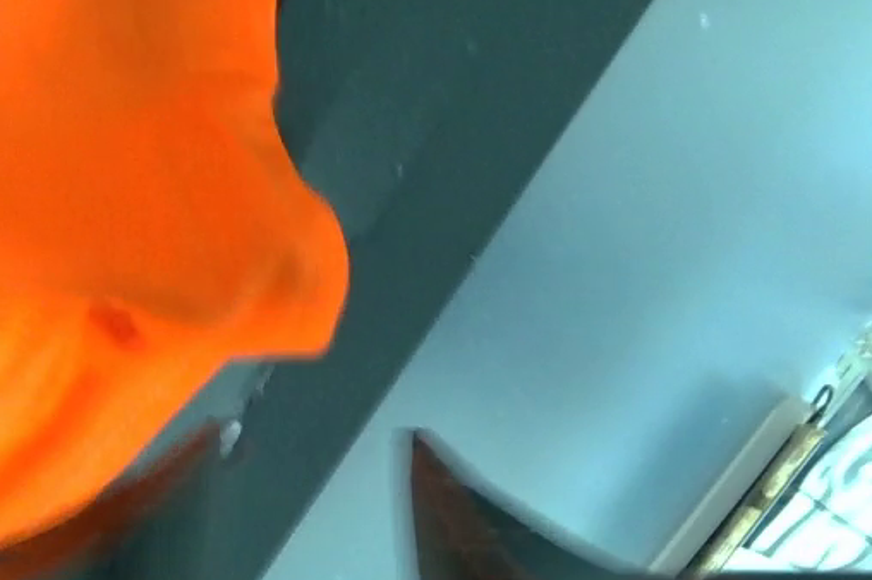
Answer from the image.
What's the sideways correction so the jaws line up with the orange cloth at pixel x=55, y=210 (millimeters)? Number only. Positive means left.
68
Give me the depth of the orange cloth at pixel x=55, y=210. Answer in millimeters. Number only.
171
